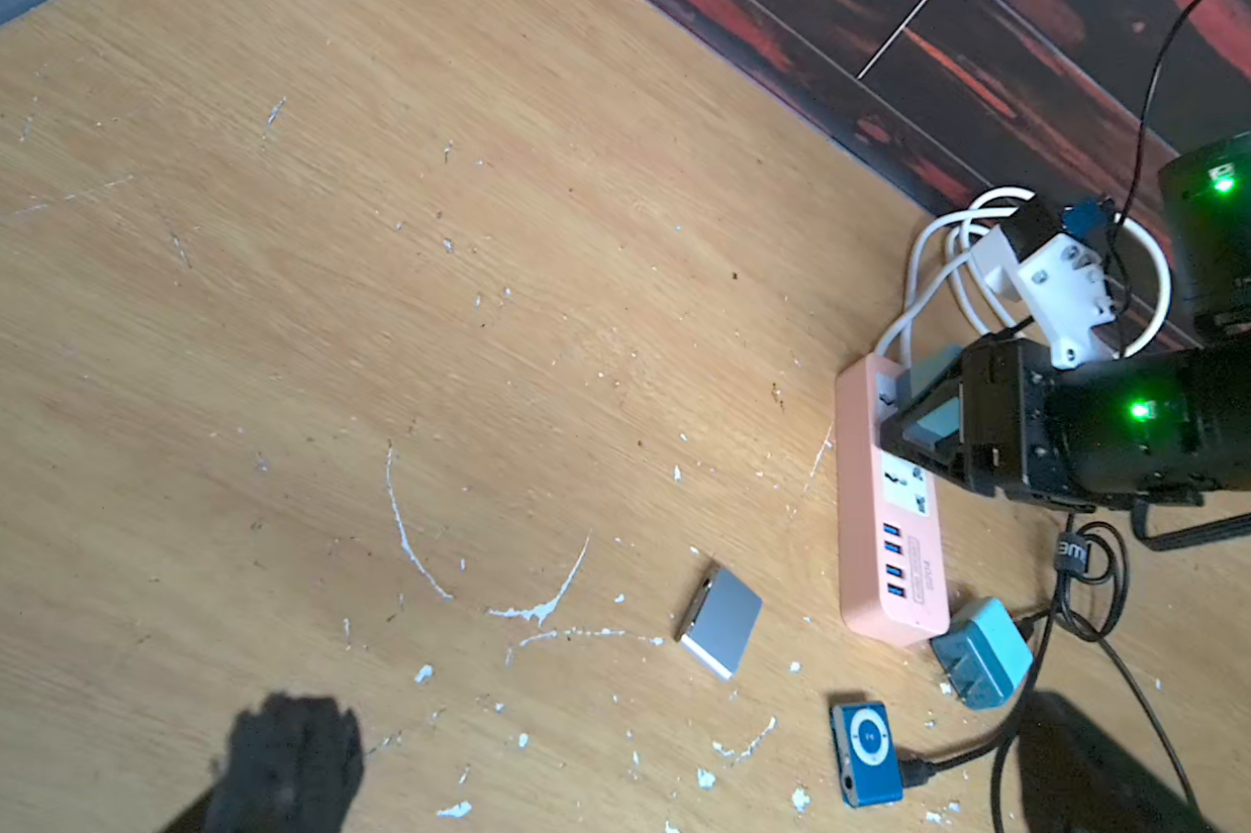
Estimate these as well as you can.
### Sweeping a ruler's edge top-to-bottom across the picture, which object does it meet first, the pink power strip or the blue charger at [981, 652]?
the pink power strip

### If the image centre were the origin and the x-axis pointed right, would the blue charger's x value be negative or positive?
positive

